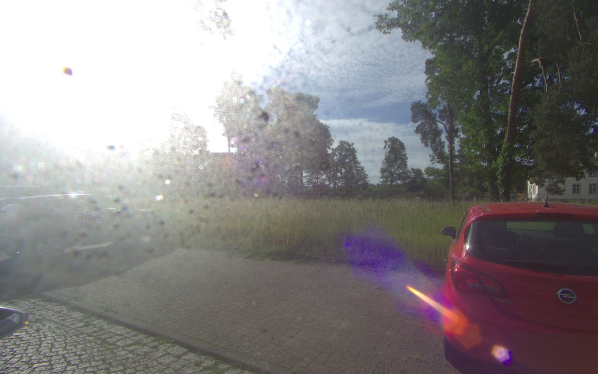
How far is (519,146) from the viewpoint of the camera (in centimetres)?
2206

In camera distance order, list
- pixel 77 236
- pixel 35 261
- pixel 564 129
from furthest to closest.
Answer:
pixel 564 129 > pixel 77 236 > pixel 35 261

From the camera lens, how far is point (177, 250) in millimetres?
8672

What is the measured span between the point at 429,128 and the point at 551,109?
29.5 metres

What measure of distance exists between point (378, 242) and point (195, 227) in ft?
20.7

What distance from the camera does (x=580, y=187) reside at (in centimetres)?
7240

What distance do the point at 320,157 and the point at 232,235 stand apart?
42.6 metres

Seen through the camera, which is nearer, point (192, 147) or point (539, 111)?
point (539, 111)

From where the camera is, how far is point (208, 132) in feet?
240

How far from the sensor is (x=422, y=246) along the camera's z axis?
6749 millimetres

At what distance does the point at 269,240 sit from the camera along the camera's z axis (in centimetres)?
855

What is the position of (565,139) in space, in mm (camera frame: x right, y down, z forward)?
(15150, -2939, 17425)

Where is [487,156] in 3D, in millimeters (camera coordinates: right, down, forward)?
(15939, -2934, 25876)

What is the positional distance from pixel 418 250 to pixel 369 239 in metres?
1.30

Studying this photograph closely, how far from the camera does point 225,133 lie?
5310 cm

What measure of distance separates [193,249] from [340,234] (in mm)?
4220

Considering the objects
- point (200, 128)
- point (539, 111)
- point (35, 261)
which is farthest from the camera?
point (200, 128)

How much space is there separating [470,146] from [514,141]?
6289 mm

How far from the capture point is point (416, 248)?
270 inches

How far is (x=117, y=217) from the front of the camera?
8749 mm

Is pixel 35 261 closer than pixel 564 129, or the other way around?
pixel 35 261

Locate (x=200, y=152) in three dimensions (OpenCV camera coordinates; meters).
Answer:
(-22.35, -8.61, 68.73)

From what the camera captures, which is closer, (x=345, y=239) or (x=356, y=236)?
(x=345, y=239)
